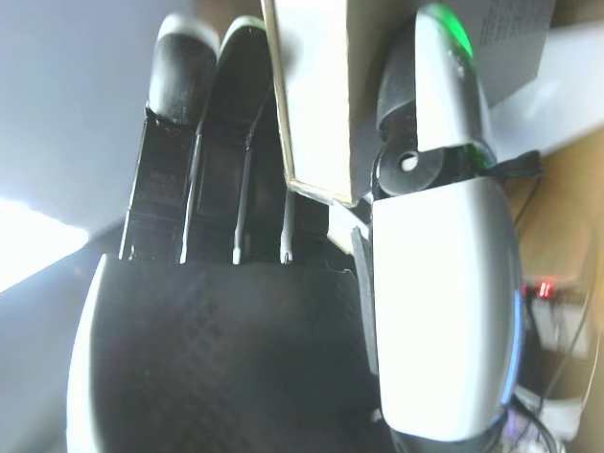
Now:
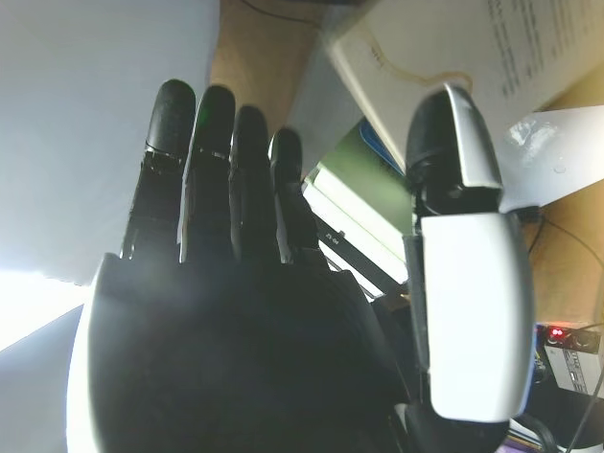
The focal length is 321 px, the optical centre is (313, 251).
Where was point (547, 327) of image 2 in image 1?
[536, 284]
